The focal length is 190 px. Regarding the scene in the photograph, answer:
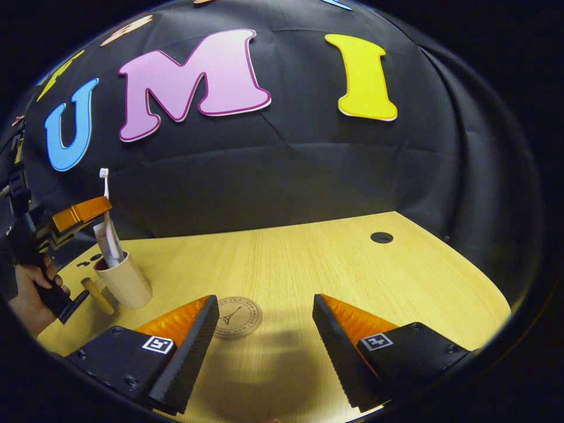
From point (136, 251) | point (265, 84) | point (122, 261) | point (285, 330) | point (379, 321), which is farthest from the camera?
point (136, 251)

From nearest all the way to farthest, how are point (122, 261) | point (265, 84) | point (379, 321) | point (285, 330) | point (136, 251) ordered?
point (379, 321), point (285, 330), point (122, 261), point (265, 84), point (136, 251)

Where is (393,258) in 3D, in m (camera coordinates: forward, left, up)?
(0.316, -0.222, -0.100)

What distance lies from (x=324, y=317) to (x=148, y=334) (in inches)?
4.65

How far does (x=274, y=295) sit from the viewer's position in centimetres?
27.3

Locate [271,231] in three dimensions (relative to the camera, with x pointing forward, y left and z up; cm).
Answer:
(50.3, 2.7, -6.2)

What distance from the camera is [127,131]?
0.295 m

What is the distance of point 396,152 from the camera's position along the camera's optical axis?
41.3cm

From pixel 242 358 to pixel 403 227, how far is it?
47.0 cm

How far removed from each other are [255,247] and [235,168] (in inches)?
8.37

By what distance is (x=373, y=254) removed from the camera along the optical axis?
34.4cm

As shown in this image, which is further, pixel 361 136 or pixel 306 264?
pixel 361 136

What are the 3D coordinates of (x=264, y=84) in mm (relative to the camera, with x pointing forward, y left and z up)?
(312, 27, 304)

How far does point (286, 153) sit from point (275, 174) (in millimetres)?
62

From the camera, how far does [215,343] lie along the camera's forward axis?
0.582 ft

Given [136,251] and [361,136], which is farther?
[136,251]

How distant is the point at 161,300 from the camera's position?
25.6 centimetres

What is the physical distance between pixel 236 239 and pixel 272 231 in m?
0.098

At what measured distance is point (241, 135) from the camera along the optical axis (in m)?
0.368

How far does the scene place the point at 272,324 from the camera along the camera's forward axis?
21.5cm

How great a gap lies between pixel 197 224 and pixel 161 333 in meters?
0.452

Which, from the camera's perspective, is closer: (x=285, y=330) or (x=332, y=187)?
(x=285, y=330)

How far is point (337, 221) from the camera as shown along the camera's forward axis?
512 mm
